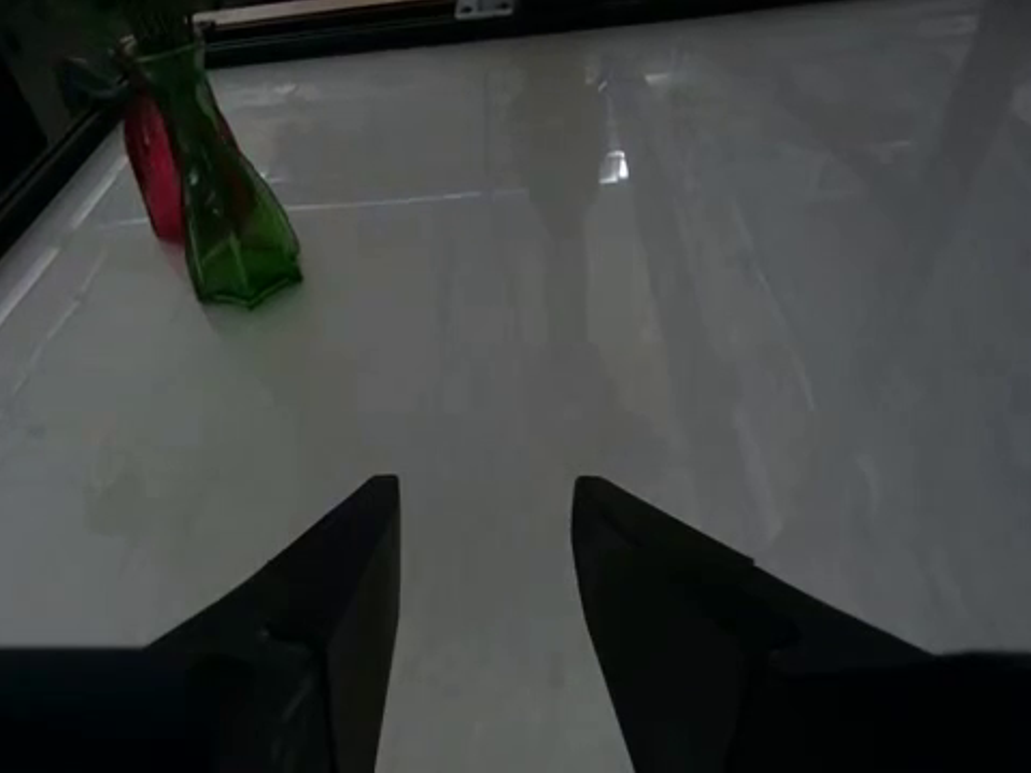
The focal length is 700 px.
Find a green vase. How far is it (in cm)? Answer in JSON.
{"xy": [237, 227], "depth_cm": 34.9}
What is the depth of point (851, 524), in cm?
24.1
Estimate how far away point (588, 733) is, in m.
0.205
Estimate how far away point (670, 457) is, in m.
0.270
